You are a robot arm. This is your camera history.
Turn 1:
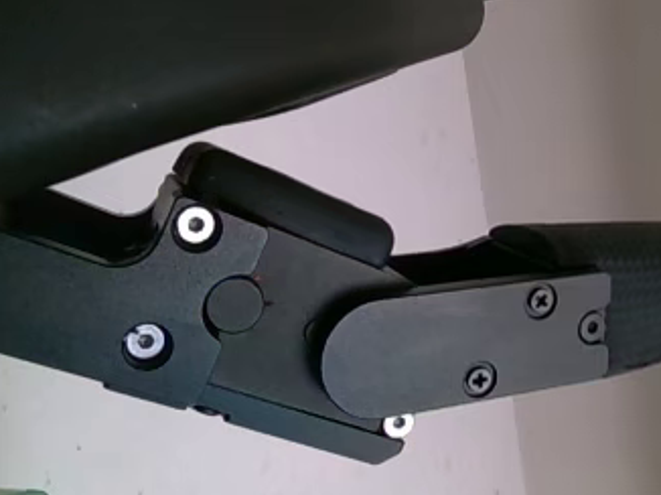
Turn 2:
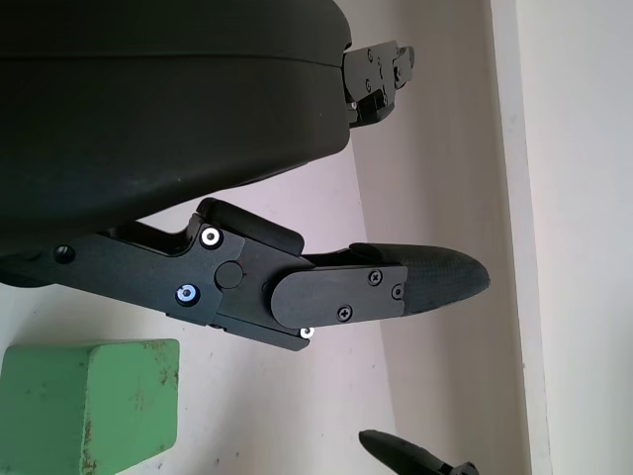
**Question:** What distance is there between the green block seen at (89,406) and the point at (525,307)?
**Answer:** 0.49 m

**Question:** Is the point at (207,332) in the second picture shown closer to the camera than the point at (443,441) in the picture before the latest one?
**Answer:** yes

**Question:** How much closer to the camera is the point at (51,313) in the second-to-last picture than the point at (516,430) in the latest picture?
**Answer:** 0.48 m

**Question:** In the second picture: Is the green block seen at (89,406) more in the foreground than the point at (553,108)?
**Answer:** yes

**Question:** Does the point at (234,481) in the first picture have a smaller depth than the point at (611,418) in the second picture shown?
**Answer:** yes

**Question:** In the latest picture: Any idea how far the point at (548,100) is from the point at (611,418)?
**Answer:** 0.41 m

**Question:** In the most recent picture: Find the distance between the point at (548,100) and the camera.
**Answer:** 0.44 m

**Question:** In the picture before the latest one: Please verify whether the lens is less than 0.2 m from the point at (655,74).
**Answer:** no

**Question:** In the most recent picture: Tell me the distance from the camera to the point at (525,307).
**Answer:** 0.48 m

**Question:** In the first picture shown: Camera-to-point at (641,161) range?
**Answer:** 0.49 m

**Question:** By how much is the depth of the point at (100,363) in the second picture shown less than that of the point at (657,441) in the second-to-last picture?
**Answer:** 0.41 m

